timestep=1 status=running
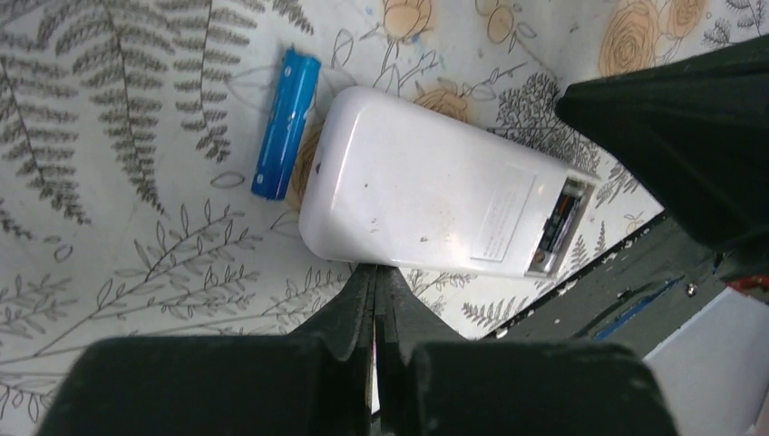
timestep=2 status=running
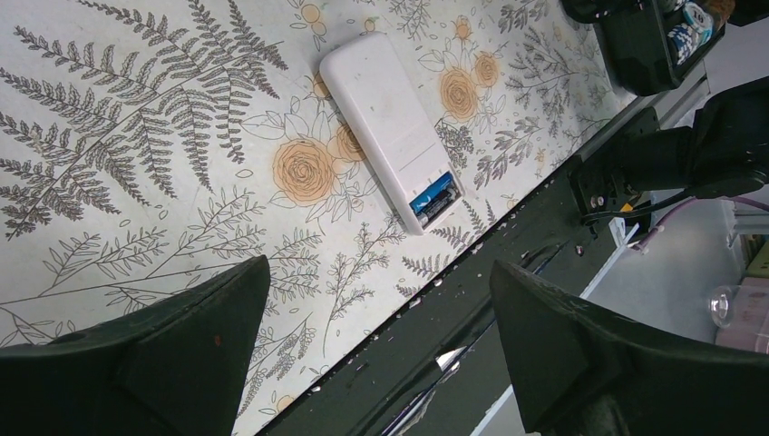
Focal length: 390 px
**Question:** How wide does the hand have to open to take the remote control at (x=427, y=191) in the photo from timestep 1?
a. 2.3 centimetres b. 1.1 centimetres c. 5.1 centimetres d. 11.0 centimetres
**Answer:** c. 5.1 centimetres

